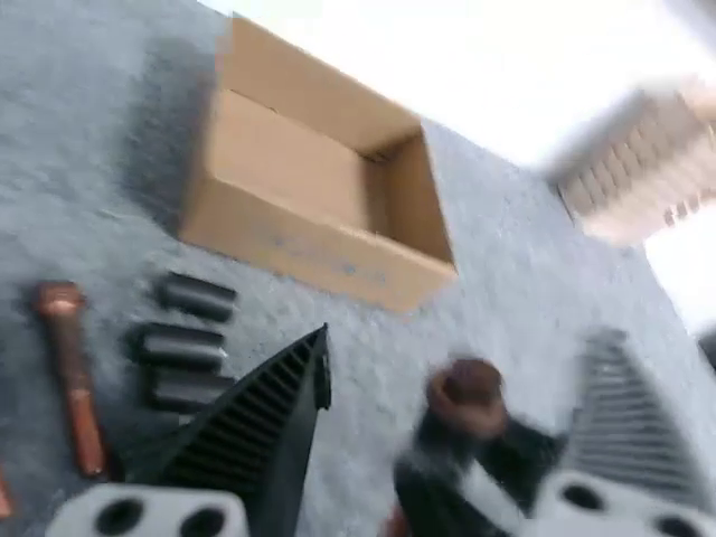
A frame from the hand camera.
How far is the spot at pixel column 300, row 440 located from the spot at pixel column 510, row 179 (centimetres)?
54.0 cm
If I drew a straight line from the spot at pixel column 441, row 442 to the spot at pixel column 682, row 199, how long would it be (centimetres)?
65.8 cm
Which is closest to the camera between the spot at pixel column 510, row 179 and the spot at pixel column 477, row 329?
The spot at pixel column 477, row 329
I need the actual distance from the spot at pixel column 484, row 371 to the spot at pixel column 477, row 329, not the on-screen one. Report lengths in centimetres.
25.6 cm
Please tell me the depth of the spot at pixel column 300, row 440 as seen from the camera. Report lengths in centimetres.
10.5 cm
